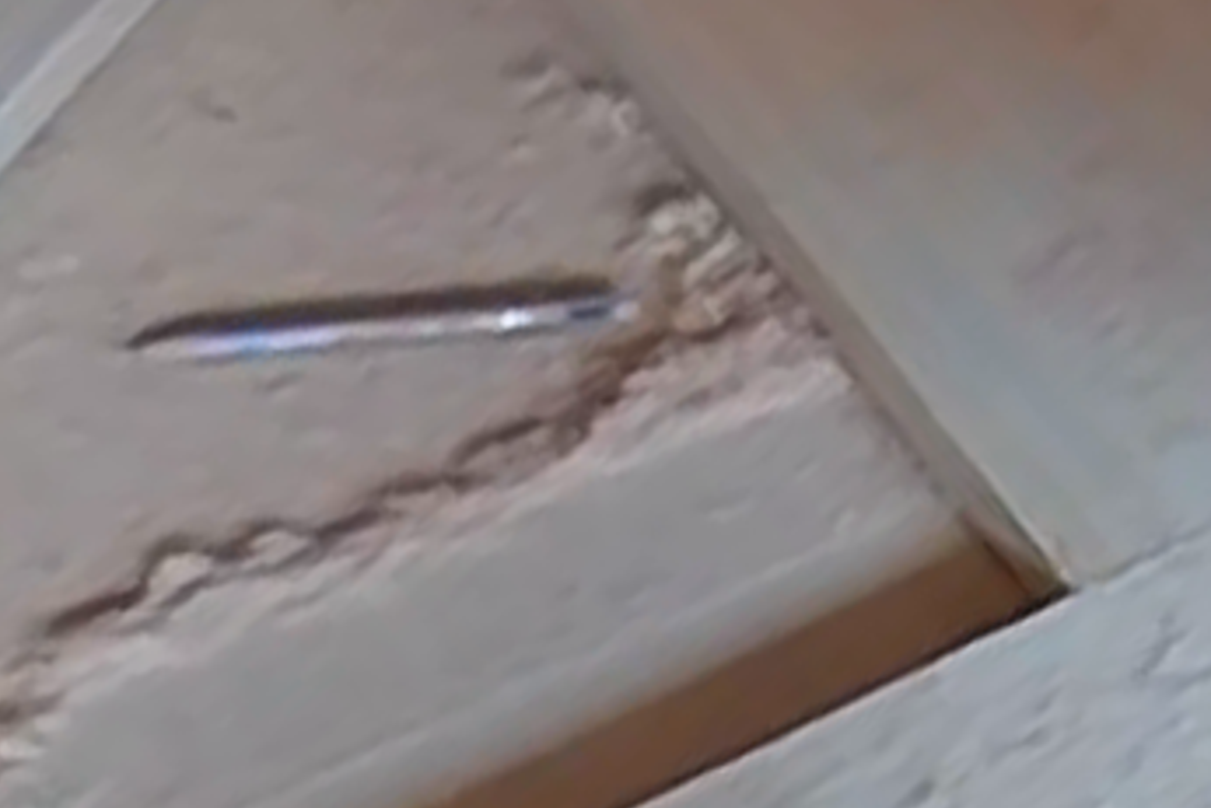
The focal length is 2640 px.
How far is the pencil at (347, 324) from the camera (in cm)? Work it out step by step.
Edge pixels: (129, 350), (627, 298)
Real size across the view ≈ 12.4 cm
Apparent size = √((627 - 129)² + (350 - 298)²) = 501 px
Distance from the camera = focal length · real size / apparent size = 2640 · 12.4 / 501 = 65.3 cm
